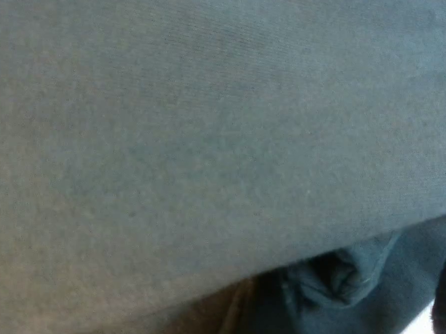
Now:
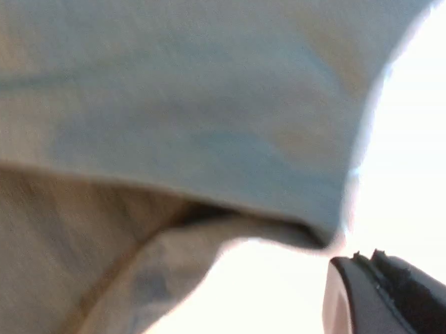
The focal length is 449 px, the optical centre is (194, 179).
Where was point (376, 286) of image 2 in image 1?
on the gripper
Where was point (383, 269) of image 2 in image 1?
on the gripper
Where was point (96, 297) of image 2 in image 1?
out of view
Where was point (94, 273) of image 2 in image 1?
out of view
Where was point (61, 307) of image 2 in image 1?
out of view
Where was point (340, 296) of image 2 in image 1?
on the gripper
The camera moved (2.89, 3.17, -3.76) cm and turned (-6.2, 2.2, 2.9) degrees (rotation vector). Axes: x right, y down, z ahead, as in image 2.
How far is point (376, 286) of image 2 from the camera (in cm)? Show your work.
Same point in image 1: it moves with the camera, so can't triangulate
Depth ~ 9.9 cm
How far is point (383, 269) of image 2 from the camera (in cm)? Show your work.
Same point in image 1: it moves with the camera, so can't triangulate
Depth ~ 10.7 cm
